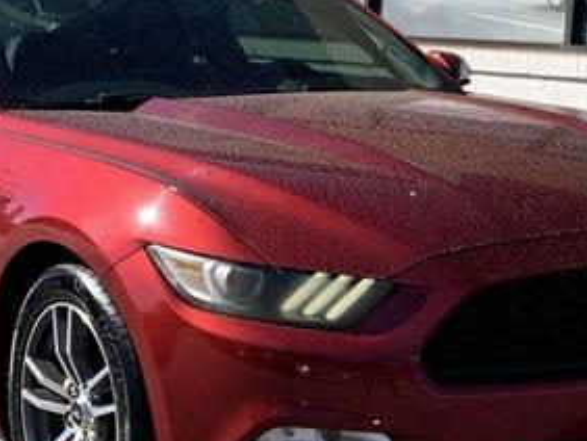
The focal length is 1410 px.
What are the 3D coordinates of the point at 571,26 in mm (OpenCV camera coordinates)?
(1664, -1166, 8460)

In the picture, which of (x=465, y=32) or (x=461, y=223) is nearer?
(x=461, y=223)

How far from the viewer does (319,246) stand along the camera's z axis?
10.1 ft

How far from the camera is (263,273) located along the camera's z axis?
10.0ft

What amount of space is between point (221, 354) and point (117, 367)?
35 cm

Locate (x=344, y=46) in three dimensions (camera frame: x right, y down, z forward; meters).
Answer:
(0.18, -0.60, 4.87)

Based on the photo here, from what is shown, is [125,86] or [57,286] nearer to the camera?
[57,286]

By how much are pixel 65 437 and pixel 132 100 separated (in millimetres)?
1035

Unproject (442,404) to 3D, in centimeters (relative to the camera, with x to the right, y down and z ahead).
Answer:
(31, 39, 297)

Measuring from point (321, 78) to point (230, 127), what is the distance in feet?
3.05

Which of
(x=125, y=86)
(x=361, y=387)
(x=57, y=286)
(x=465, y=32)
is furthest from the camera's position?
(x=465, y=32)

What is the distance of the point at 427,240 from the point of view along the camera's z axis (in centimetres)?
307

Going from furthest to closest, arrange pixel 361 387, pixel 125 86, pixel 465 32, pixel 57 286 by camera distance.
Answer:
1. pixel 465 32
2. pixel 125 86
3. pixel 57 286
4. pixel 361 387

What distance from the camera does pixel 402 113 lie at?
13.4 ft

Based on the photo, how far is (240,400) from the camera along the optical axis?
3041mm

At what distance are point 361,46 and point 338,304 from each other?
207 cm

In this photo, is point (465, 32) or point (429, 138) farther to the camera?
point (465, 32)

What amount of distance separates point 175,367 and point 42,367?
649mm

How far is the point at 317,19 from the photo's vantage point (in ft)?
16.4

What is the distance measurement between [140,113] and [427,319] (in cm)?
128

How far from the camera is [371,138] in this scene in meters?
3.64

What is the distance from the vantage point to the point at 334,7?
17.0 feet

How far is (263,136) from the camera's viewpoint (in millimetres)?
3611
